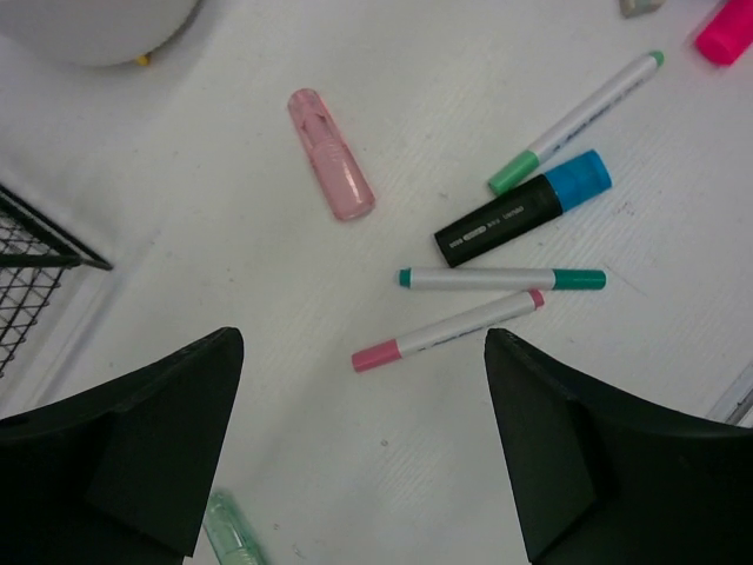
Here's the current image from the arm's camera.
### Starting above the pink-capped pen at (447,331), does the gripper need to move left in the image to reach the pink tube at (331,154)?
Yes.

### If the camera image were accidentally flipped horizontally once, which side of the gripper would the green-ended pen at (502,279) be on, right or left?
Left.

### The arm nudges the pink-capped pen at (447,331) directly toward the green-capped pen at (577,121). In which image direction does the pink-capped pen at (447,331) move, right or left?
Right.

### Packing a shelf left to right in the order shown in the photo, does the pink tube at (331,154) go in after or before the green-capped pen at (577,121)?
Before.

### Which direction, left or right, would the green-ended pen at (502,279) travel in this view if relocated to the gripper's other side?
Left.

### What sign is the blue cap at (578,180)'s horizontal offset from centre if rightward counts as positive, negative or positive?
Positive.

